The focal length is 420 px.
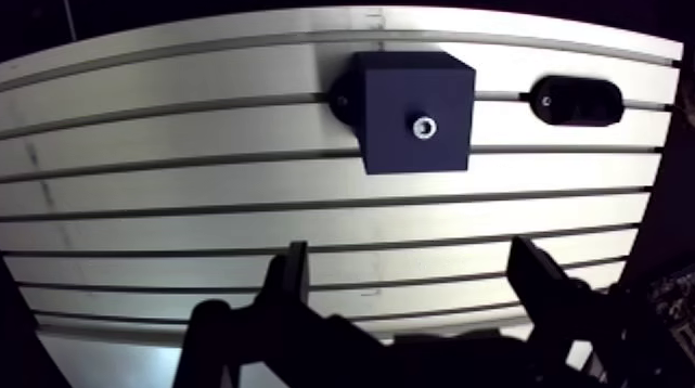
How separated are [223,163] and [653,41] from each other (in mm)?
436

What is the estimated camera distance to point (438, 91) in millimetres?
263

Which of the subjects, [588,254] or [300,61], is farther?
[588,254]

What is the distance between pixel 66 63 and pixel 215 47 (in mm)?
142

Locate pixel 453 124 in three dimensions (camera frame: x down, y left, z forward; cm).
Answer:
(-4.8, -7.2, 27.4)

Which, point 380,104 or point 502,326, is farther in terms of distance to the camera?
point 502,326

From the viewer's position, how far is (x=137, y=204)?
36.6 centimetres

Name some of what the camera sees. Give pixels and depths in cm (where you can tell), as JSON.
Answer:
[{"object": "black oval holder", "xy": [577, 101], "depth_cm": 30.6}, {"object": "dark blue block", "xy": [411, 97], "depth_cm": 26.4}, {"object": "small bright metal ring", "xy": [424, 127]}]

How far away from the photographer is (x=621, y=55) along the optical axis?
0.33 meters

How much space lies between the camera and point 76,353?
0.46m

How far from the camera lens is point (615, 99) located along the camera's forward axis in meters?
0.31

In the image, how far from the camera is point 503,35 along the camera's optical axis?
1.021 feet

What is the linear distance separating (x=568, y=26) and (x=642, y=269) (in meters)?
2.06

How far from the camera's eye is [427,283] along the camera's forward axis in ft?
1.43

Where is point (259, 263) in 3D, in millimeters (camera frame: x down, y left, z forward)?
(70, 88, 408)

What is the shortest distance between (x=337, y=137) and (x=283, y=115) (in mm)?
49

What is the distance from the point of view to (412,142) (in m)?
0.28
